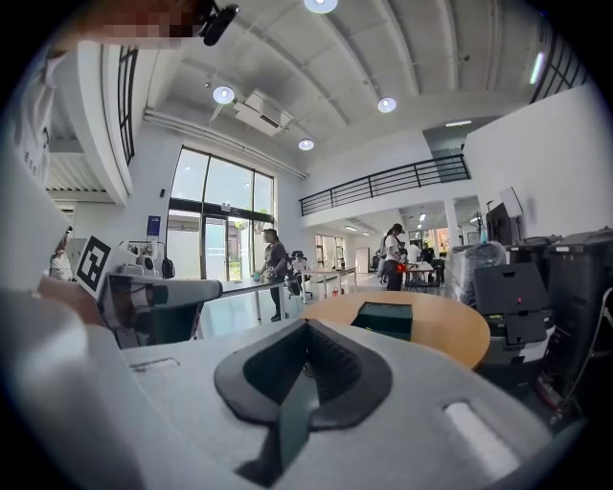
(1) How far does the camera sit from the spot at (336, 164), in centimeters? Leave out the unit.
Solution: 509
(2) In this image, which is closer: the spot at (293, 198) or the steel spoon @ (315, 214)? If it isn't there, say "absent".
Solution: absent
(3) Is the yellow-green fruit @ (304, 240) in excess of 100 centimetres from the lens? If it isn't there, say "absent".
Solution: absent
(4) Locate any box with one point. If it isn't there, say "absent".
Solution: (383, 320)
